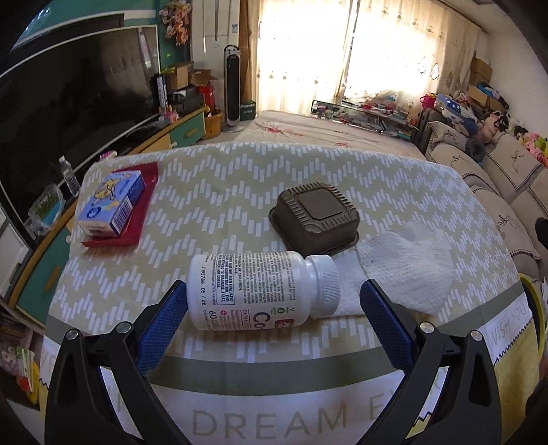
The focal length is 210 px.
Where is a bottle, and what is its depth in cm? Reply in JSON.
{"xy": [263, 291], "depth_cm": 10.3}
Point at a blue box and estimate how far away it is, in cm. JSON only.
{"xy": [111, 205], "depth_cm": 15.8}
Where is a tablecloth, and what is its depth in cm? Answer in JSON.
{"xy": [219, 191], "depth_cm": 21.0}
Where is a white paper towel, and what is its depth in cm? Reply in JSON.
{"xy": [407, 273], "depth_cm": 14.6}
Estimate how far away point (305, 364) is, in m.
0.110
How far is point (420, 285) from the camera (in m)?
0.134
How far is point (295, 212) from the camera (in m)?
0.165
